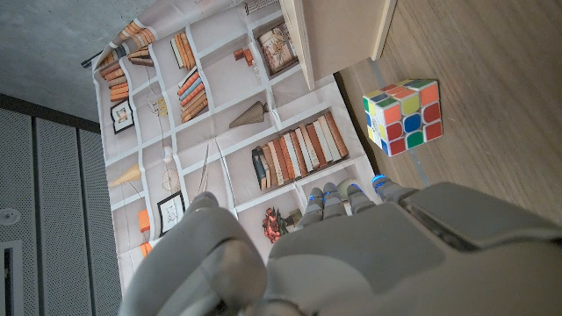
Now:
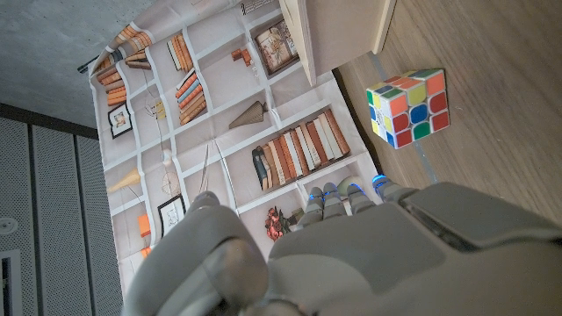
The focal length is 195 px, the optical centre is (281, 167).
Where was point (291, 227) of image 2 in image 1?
[288, 228]
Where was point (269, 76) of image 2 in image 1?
[270, 77]
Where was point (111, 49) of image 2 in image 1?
[115, 45]
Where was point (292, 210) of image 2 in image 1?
[290, 210]
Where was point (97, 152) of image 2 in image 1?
[99, 147]
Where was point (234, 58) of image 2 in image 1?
[237, 57]
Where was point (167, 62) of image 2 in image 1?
[170, 60]
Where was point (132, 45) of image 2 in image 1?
[135, 41]
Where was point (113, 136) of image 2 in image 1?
[115, 131]
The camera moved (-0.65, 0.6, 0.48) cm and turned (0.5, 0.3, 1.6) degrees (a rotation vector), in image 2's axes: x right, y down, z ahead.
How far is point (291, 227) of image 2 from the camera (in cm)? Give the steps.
Same point in image 1: (288, 228)
Lens distortion: small
With the camera's turn undone = (288, 228) rotated by (-0.5, -0.3, -1.6) degrees = (289, 230)
Parallax in y = 230 − 227 = 3 px, too small to triangulate
Estimated depth ≈ 51.5 cm
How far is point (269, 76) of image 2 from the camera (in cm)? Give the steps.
Same point in image 1: (270, 77)
Lens distortion: small, but non-square pixels can throw off triangulation
Estimated depth ≈ 61.2 cm
